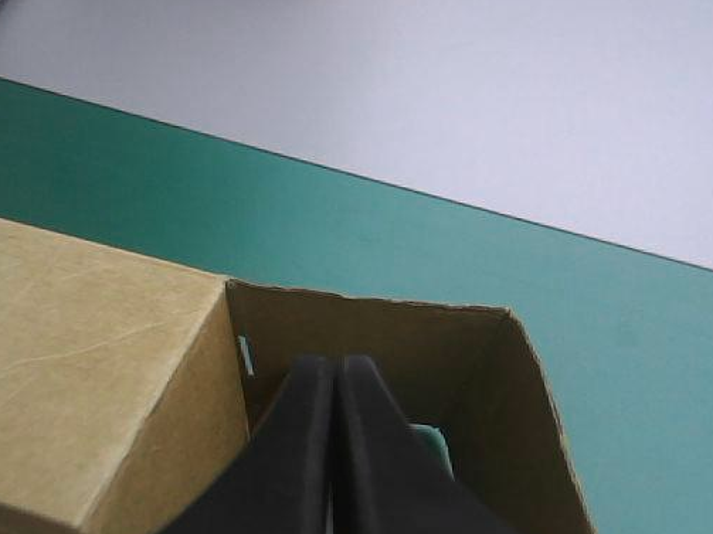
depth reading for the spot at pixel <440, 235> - 0.50 meters.
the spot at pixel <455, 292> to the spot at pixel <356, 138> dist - 1.01 meters.
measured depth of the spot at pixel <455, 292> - 0.47 meters.
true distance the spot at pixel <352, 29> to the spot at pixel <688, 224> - 0.83 meters.
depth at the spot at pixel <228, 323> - 0.28 meters.
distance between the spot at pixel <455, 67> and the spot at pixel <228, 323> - 1.40 meters.
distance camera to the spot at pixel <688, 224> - 1.39 meters.
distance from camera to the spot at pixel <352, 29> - 1.62 meters.
